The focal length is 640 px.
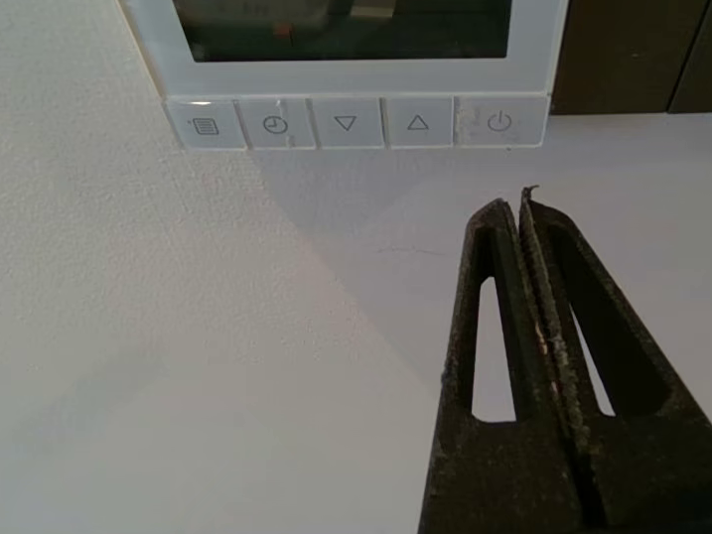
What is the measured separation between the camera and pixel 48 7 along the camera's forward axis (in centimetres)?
14.9

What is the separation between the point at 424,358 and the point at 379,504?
189 millimetres

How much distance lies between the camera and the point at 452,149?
0.581 feet

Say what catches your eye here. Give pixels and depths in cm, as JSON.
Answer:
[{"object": "buttons", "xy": [349, 123], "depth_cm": 14.8}, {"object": "power button", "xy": [498, 123], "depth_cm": 14.3}]

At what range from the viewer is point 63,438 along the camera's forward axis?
350 millimetres

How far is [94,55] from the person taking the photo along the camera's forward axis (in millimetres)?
159

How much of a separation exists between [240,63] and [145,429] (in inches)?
9.85

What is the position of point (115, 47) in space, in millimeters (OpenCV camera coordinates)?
(-57, -52, 157)

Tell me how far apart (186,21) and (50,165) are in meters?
0.08

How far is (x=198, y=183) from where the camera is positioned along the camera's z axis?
19.3cm

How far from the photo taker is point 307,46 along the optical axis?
0.435 ft

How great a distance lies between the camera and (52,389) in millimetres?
305

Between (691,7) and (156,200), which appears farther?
(156,200)

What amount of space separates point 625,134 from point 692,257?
0.227 feet

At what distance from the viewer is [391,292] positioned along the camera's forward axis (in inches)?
9.21

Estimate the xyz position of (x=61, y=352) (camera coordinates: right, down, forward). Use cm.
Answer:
(-12.0, 3.5, 27.8)

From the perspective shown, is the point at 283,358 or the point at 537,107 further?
the point at 283,358

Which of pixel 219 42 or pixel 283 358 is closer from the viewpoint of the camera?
pixel 219 42
